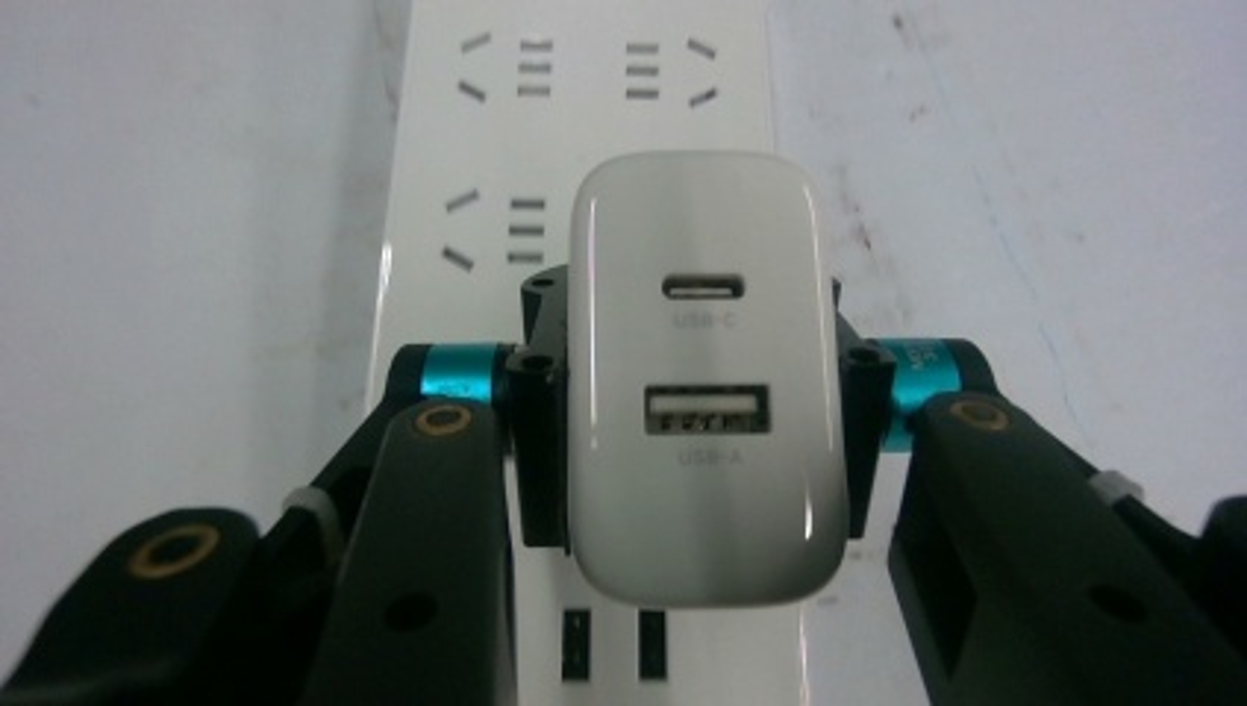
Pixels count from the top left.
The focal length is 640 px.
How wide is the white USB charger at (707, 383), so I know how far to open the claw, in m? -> It's about 0.034m across.
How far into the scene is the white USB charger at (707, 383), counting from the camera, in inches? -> Somewhere near 3.2in.
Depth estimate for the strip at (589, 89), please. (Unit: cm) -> Its depth is about 14.9cm.
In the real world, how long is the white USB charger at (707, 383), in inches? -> It's about 2.4in long.
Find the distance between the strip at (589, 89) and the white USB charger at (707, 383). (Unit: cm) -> About 9.6cm.
